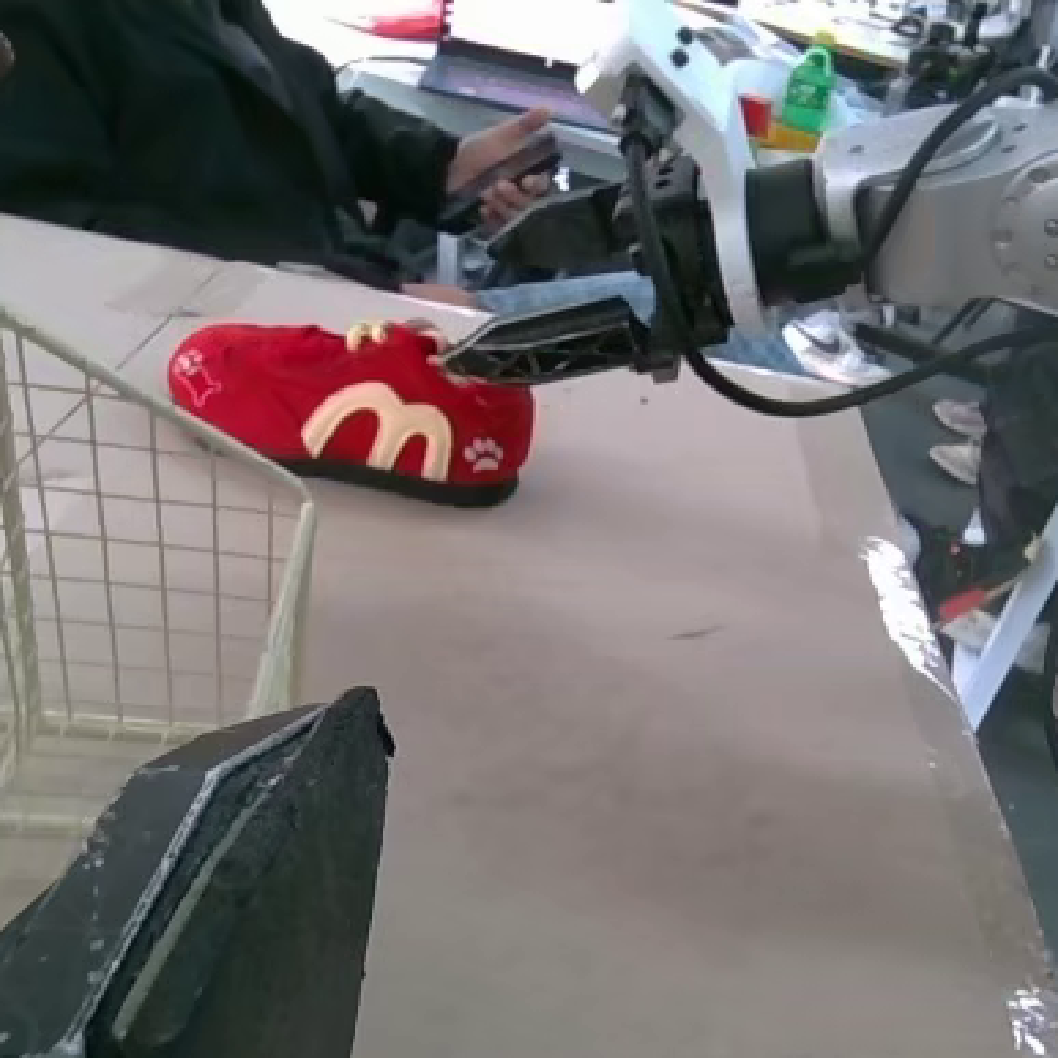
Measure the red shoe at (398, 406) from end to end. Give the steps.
Physical size ≈ 15.8 cm
Opposite edges: (171, 360), (530, 434)
Size in pixels = √((530 − 171)² + (434 − 360)²) = 367 px
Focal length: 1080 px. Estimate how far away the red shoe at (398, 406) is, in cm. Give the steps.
Distance = focal length × physical size / size in pixels = 1080 × 15.8 / 367 = 46.5 cm
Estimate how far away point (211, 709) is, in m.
0.34
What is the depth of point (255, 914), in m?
0.07
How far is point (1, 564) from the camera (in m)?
0.28
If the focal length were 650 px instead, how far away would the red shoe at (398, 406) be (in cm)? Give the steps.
Distance = focal length × physical size / size in pixels = 650 × 15.8 / 367 = 28.0 cm
